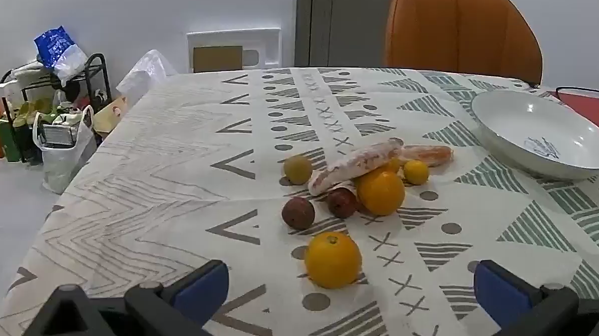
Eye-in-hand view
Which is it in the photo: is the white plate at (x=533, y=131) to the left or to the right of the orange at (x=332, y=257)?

Right

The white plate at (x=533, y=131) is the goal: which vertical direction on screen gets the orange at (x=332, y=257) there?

Up

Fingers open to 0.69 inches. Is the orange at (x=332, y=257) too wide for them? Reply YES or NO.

YES

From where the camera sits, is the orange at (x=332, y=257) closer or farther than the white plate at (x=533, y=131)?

Closer

